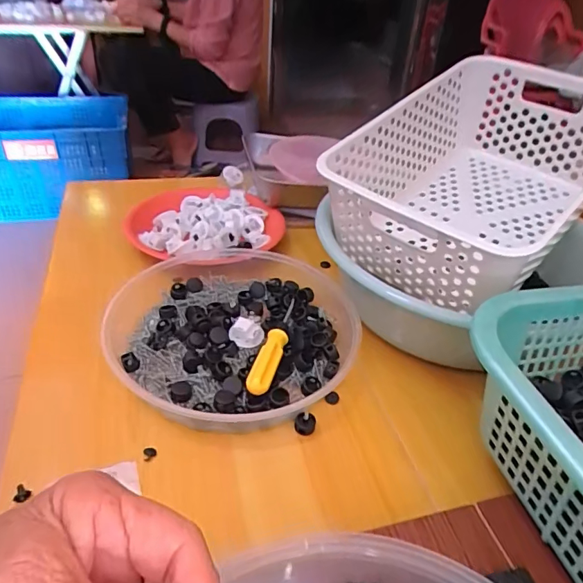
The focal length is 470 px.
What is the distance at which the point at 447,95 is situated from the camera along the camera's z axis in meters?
0.560

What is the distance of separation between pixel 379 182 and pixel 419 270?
0.147 m

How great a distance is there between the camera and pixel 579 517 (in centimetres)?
24.8

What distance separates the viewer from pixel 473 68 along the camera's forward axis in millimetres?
559

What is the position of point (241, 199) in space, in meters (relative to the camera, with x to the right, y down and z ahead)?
(-0.070, -0.127, 0.652)

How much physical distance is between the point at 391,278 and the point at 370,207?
84 mm

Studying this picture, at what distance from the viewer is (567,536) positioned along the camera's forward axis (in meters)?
0.263

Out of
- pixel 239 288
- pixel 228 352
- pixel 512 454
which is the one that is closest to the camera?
pixel 512 454

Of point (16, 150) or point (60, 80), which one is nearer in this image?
point (16, 150)

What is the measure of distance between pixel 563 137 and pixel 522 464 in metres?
0.420

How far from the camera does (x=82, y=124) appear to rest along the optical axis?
1.650 m

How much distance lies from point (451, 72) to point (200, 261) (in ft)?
1.198

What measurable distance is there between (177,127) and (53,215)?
739 millimetres

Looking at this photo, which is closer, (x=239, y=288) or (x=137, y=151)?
(x=239, y=288)

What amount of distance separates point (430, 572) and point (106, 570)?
0.151 m

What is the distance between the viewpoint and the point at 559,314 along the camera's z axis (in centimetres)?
34.2

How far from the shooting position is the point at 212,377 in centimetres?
40.2

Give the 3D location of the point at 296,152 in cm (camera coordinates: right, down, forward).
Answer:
(0.9, -22.9, 77.3)

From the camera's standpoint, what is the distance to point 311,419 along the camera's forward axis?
1.259 ft

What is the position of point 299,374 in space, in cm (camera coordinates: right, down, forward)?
(0.7, 7.5, 42.4)

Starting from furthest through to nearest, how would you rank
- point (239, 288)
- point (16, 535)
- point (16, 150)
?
point (16, 150) → point (239, 288) → point (16, 535)

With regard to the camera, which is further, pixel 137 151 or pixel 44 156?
pixel 137 151

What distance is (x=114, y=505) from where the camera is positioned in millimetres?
167
